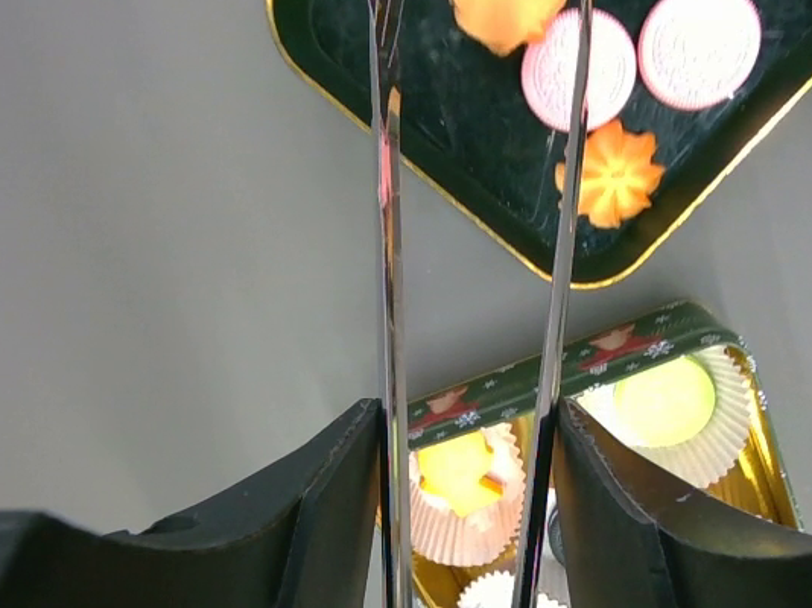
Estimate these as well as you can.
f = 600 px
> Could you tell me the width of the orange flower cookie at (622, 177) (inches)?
1.3
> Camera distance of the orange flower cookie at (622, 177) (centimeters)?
24.0
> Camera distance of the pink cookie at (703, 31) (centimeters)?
22.3
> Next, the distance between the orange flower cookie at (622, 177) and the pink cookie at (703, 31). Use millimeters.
60
